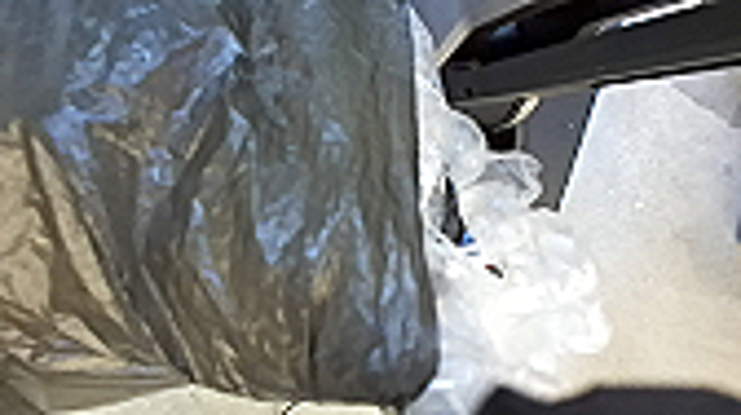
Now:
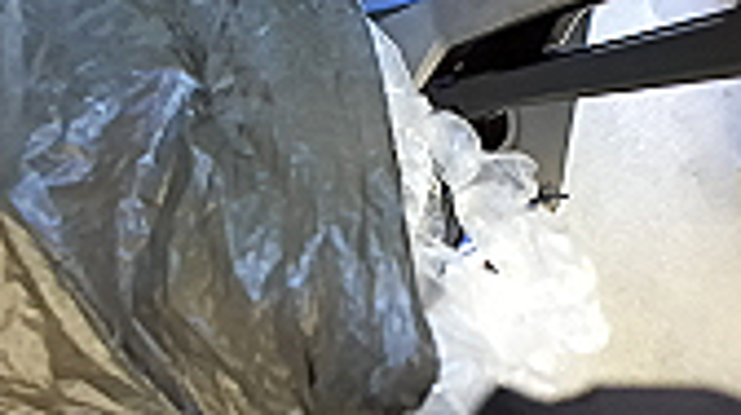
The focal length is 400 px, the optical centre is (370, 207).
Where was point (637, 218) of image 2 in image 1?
[625, 275]
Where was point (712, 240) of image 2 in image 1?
[695, 311]
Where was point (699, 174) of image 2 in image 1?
[691, 243]
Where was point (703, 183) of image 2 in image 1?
[694, 252]
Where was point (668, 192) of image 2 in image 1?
[659, 254]
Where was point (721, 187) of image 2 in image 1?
[710, 260]
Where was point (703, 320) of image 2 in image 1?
hidden
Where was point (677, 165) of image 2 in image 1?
[671, 230]
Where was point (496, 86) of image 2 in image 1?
[514, 72]
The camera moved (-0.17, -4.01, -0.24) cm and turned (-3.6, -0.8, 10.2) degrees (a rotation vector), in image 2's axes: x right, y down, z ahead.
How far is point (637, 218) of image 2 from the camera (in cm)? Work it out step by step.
Match in image 1: (625, 275)
Lens distortion: small
With the camera's turn undone = (625, 275) rotated by (3.6, 0.8, -10.2) degrees = (637, 203)
Disparity in y = 203 - 218 = -15 px
Pixels from centre = 203 - 207 = -4 px
Depth = (focal length * move down - pixels from centre * move ahead) / disparity = (400 * (-4.01) - (-4) * (-0.24)) / (-15) = (-1604 - 0.96) / (-15) = -1604.96 / (-15) = 107.0 cm
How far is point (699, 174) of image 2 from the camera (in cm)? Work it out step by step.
Match in image 1: (691, 243)
Lens distortion: small
With the camera's turn undone = (691, 243) rotated by (3.6, 0.8, -10.2) degrees = (700, 160)
Disparity in y = 160 - 174 = -14 px
Pixels from centre = 160 - 207 = -47 px
Depth = (focal length * move down - pixels from centre * move ahead) / disparity = (400 * (-4.01) - (-47) * (-0.24)) / (-14) = (-1604 - 11.28) / (-14) = -1615.28 / (-14) = 115.4 cm
